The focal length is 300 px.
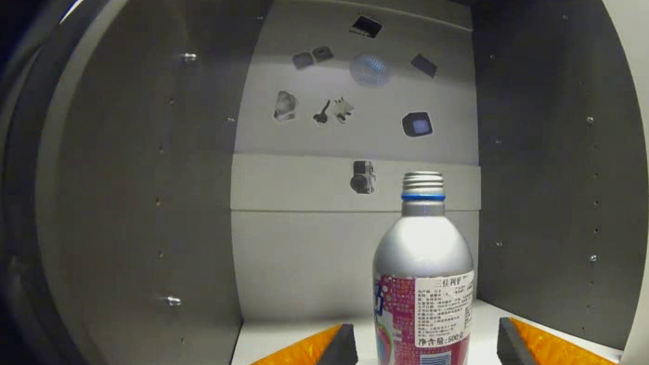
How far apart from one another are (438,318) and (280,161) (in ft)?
0.932

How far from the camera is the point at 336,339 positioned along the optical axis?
128 mm

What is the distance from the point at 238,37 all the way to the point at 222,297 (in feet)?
0.970

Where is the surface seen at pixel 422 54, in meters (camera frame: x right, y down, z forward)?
(0.142, -0.237, 0.418)

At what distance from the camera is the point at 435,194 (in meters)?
0.164

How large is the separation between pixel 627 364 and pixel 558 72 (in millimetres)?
372

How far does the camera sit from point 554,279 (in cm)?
23.9

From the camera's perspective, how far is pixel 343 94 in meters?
0.396

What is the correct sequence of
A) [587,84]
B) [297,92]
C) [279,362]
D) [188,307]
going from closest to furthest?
[279,362] < [188,307] < [587,84] < [297,92]

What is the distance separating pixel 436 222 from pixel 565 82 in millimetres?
262

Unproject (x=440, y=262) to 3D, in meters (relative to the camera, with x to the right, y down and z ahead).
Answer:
(0.060, 0.049, 0.145)

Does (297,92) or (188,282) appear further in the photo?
(297,92)

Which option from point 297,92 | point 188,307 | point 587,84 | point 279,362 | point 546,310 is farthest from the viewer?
point 297,92

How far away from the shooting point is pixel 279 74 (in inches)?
15.37

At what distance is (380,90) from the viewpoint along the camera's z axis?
1.320 ft

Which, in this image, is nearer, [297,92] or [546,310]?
[546,310]

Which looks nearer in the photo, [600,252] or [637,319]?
[637,319]

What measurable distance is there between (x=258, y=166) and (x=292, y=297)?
19.2cm

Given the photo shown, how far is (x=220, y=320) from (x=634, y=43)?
19.17 inches

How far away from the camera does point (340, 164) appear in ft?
1.246

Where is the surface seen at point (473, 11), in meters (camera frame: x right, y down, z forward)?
(0.246, -0.377, 0.425)

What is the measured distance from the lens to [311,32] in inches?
15.90

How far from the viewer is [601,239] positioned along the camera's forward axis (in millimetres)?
183
